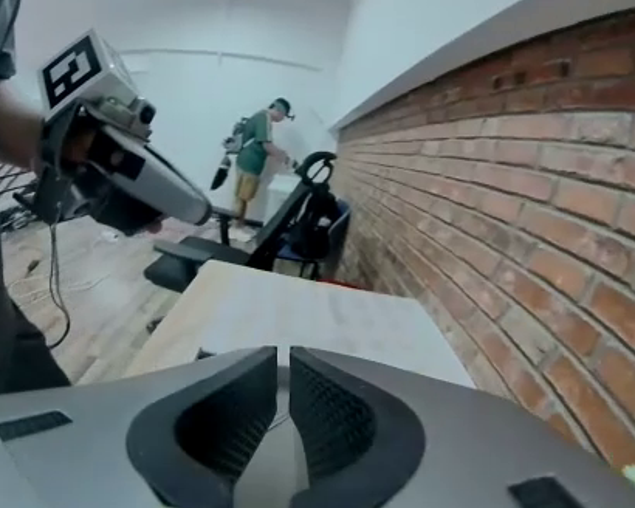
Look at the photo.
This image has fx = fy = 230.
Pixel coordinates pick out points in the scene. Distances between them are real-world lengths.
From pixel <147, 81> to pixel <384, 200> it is 319.2 centimetres.
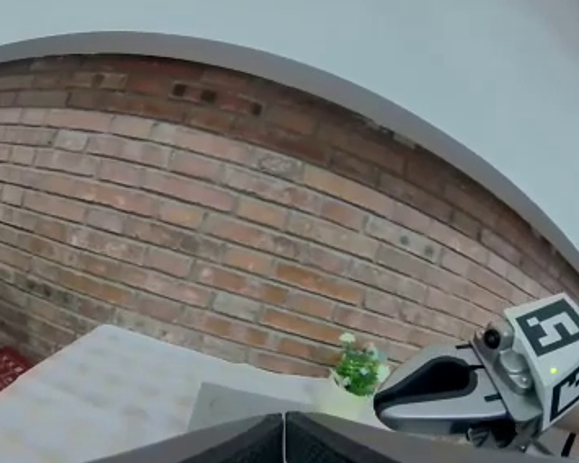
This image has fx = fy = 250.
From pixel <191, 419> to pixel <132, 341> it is 32.0 centimetres.
